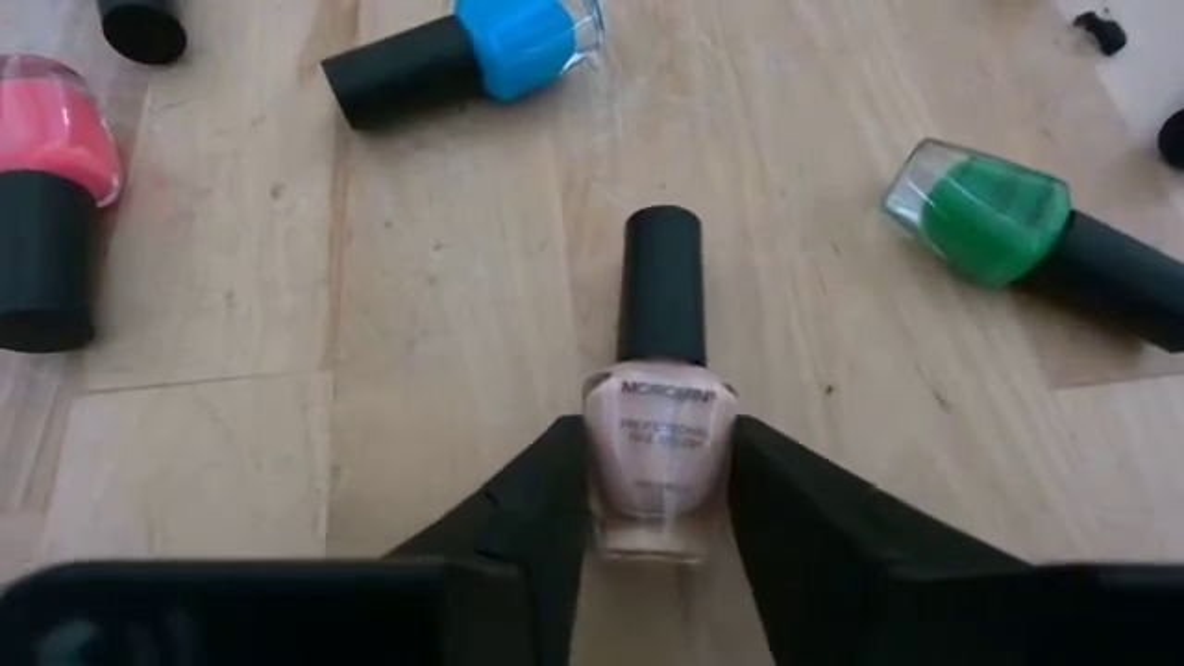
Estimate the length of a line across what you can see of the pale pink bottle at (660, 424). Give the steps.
True size ≈ 6.2 cm
Endpoints: (660, 208), (660, 559)
Size in the image = 559 - 208 = 351 px
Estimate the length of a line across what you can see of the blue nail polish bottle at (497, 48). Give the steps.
True size ≈ 6.2 cm
Endpoints: (329, 81), (603, 28)
Size in the image = sqrt((603 - 329)^2 + (81 - 28)^2) = 279 px
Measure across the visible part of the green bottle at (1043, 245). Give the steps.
True size ≈ 2.1 cm
Endpoints: (1029, 288), (1065, 183)
Size in the image = sqrt((1065 - 1029)^2 + (288 - 183)^2) = 111 px
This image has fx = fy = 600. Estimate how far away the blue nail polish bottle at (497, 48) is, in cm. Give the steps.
Distance from the camera = focal length * true size / size in the image = 600 * 6.2 / 279 = 13.3 cm
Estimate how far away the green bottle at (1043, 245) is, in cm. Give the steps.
Distance from the camera = focal length * true size / size in the image = 600 * 2.1 / 111 = 11.4 cm
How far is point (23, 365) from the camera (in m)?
0.110
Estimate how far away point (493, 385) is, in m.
0.112
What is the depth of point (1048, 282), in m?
0.117
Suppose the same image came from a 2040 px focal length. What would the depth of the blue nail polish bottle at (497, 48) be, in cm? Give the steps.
Distance from the camera = focal length * true size / size in the image = 2040 * 6.2 / 279 = 45.3 cm
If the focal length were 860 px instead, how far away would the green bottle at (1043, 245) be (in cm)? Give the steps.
Distance from the camera = focal length * true size / size in the image = 860 * 2.1 / 111 = 16.3 cm
